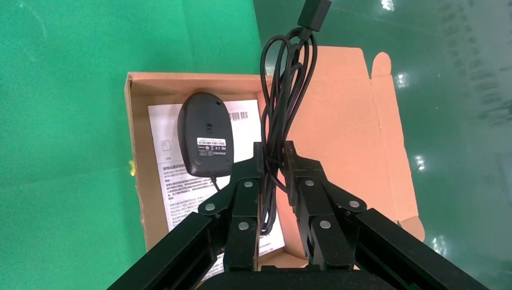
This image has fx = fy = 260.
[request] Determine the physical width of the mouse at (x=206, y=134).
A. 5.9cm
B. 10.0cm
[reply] A. 5.9cm
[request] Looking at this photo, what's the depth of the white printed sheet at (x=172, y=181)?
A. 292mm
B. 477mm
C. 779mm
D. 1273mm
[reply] A. 292mm
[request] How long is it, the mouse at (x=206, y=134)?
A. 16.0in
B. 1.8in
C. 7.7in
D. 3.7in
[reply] D. 3.7in
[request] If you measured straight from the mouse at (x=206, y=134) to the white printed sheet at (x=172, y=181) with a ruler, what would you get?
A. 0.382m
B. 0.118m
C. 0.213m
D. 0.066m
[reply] D. 0.066m
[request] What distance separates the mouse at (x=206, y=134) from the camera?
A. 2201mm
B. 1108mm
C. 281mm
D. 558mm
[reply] C. 281mm
